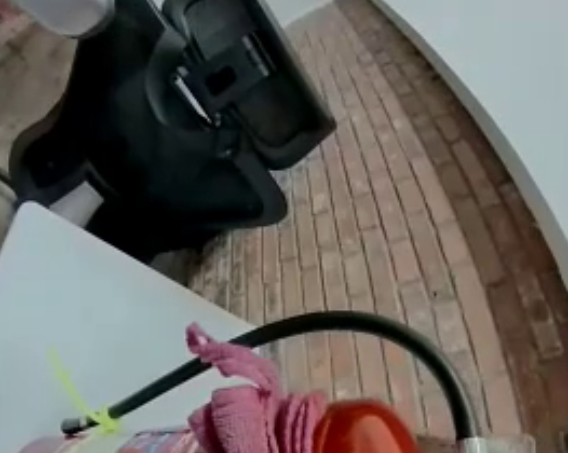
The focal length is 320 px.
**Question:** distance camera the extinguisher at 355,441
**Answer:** 11.8 centimetres

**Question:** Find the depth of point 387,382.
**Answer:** 59.0 centimetres

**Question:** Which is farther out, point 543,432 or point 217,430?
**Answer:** point 543,432

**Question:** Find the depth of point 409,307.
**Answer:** 66.8 centimetres

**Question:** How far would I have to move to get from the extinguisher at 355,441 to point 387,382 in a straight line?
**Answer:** 55.2 centimetres

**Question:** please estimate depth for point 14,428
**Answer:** 26.5 centimetres

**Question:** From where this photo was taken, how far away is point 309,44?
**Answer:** 169.5 centimetres

